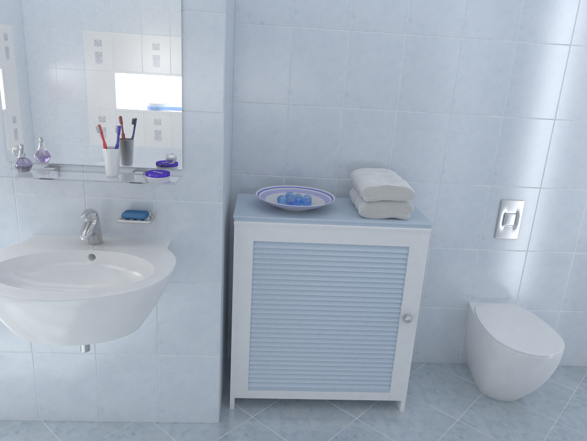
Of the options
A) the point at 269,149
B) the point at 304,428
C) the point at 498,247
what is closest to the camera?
the point at 304,428

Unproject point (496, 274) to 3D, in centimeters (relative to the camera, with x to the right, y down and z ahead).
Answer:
(105, 28, 264)

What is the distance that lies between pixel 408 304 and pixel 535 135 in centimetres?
103

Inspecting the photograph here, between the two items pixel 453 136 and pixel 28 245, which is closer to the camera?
pixel 28 245

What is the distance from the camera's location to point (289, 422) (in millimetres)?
2253

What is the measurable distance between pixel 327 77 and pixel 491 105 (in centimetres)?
78

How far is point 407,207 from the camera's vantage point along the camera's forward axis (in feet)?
6.86

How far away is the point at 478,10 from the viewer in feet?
7.36

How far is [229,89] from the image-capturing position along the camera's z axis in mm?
2054

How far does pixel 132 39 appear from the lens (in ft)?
5.67

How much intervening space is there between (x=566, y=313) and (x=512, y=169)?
2.92 ft

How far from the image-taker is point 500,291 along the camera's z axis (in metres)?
2.67

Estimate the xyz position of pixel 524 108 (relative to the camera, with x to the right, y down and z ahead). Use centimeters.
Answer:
(108, -53, 238)

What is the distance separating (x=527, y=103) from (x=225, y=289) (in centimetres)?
165

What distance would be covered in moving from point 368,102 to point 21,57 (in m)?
1.41

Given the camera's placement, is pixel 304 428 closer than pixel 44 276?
No

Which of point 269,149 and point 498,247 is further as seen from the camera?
point 498,247

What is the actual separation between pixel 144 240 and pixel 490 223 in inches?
66.0

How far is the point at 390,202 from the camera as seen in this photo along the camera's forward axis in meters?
2.08

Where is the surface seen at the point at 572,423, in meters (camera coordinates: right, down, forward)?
(1.30, 0.94, 2.36)

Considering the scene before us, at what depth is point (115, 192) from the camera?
1.89 metres

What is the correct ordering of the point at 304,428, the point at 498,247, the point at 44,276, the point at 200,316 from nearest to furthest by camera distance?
the point at 44,276, the point at 200,316, the point at 304,428, the point at 498,247

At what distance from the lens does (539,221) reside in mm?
2561
